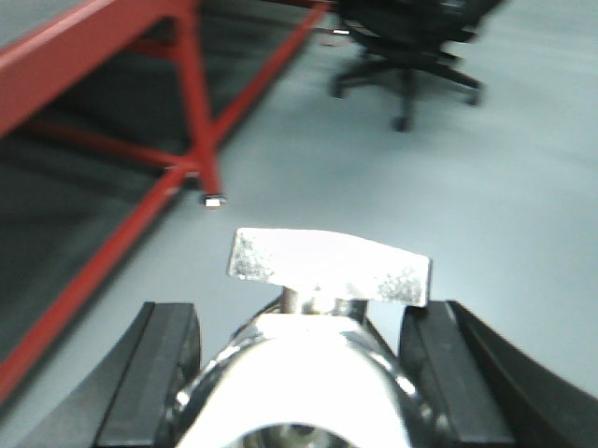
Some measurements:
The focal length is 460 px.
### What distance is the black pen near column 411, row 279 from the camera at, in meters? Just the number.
no black pen in view

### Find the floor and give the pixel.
column 486, row 187

